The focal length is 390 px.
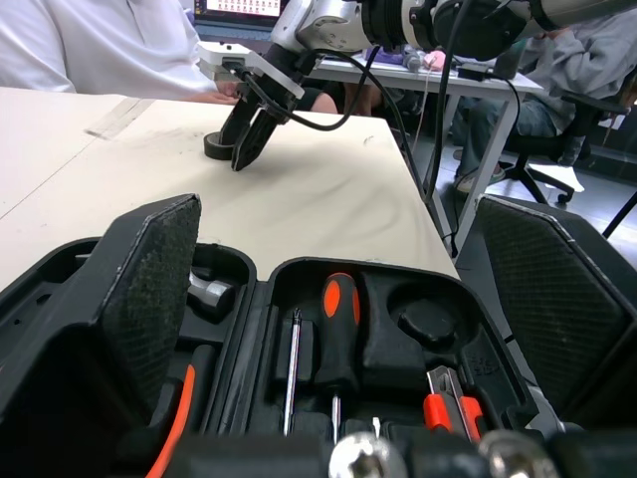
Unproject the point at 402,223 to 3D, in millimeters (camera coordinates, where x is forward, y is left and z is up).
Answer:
(384, -82, 16)

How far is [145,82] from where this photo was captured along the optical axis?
83.8 cm

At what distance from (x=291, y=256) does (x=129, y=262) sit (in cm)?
25.6

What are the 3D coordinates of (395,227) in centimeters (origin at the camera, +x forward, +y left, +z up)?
(37.5, -7.4, 1.2)

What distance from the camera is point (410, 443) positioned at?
0.052m

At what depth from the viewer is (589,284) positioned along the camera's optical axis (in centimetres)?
6.1

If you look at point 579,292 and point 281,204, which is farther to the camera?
point 281,204

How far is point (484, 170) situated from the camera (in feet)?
4.480

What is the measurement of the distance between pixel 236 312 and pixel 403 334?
0.097 meters

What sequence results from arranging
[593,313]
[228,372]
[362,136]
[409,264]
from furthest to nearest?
[362,136] → [409,264] → [228,372] → [593,313]

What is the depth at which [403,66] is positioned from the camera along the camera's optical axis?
1.185 m

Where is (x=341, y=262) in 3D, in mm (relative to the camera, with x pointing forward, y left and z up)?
(259, -15, -15)

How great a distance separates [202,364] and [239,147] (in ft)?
0.943

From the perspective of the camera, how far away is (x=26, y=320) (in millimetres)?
207

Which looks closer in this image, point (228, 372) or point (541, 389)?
point (541, 389)

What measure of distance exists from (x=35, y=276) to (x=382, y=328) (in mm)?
206

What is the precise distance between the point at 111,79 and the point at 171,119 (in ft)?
1.234

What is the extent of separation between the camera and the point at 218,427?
0.539ft

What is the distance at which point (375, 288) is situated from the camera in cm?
25.4

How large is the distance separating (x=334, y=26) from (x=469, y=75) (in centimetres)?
90.3

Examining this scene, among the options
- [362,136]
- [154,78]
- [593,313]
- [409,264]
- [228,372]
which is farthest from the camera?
[154,78]

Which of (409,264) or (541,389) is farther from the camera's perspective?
(409,264)

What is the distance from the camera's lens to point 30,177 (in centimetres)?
38.4
